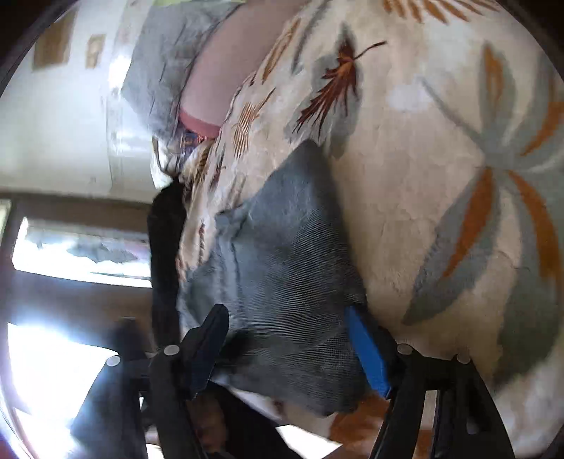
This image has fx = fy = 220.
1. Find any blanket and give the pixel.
(423, 211)
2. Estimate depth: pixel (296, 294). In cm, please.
about 14.2 cm
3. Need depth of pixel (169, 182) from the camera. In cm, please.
about 86.0 cm
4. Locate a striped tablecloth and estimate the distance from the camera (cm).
can't see any striped tablecloth
